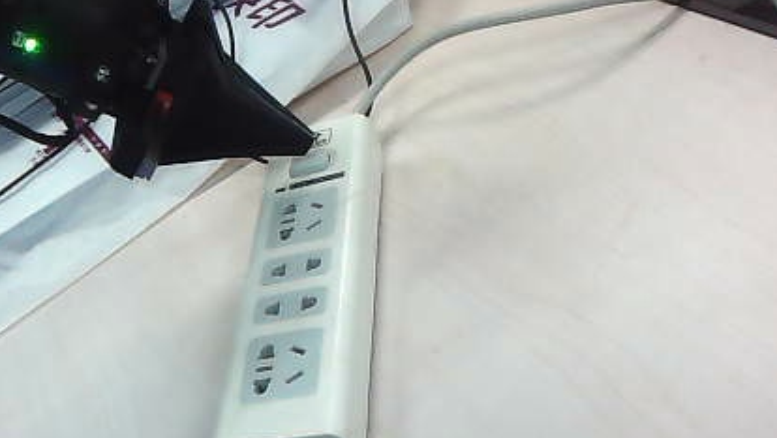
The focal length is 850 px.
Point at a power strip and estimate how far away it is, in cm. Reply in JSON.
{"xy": [295, 405], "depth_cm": 33.7}
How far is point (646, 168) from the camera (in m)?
0.399
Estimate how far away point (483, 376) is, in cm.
35.5
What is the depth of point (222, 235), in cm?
48.3
